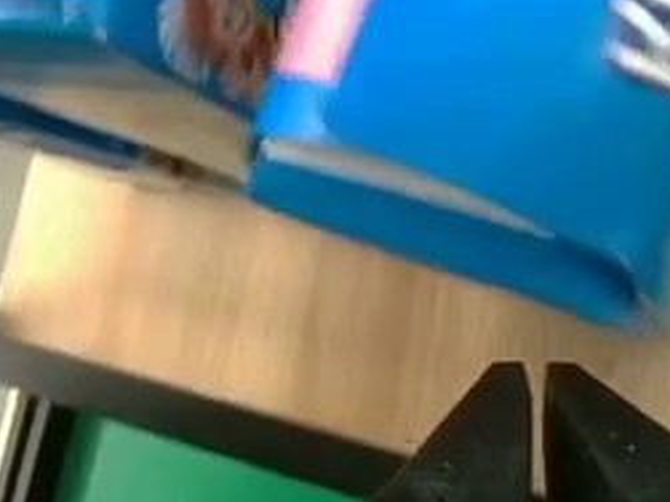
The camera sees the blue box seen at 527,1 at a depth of 0.074 m.
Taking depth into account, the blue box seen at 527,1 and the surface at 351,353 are 0.138 m apart.
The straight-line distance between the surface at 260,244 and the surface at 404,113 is 0.145 m.
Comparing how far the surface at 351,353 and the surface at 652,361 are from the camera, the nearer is the surface at 652,361.
